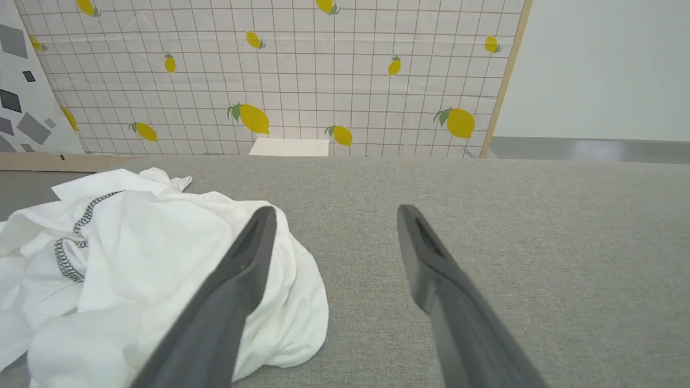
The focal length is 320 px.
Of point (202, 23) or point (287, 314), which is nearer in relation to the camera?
point (287, 314)

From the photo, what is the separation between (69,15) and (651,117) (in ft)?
5.865

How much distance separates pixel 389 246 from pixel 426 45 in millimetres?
680

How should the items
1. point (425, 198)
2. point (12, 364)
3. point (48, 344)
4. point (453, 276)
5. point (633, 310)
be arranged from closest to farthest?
point (453, 276) < point (48, 344) < point (12, 364) < point (633, 310) < point (425, 198)

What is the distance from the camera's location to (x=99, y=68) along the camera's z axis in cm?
80.8

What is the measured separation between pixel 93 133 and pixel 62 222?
947mm

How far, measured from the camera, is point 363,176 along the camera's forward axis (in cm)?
38.4

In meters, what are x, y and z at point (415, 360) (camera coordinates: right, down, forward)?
(0.045, 0.105, 0.203)

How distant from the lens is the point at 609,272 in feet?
0.868

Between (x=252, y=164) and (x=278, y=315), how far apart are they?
25.6 centimetres

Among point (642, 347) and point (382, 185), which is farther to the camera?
point (382, 185)

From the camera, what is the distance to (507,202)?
1.120 feet

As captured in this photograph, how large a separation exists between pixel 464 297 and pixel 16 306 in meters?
0.291

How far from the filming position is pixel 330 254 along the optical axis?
27.3 centimetres

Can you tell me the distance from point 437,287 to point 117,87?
106.1cm

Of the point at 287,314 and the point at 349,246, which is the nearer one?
the point at 287,314

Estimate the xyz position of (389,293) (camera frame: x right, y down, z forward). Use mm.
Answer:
(33, 75, 242)

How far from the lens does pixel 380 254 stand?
27.3 cm

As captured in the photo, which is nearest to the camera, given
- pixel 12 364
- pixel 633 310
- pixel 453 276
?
pixel 453 276

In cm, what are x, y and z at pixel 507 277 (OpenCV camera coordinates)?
(12.8, 6.6, 25.8)

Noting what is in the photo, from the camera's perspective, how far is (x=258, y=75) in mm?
831

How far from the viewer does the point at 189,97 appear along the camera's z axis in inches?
33.99

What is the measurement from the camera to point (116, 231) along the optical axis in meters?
0.199
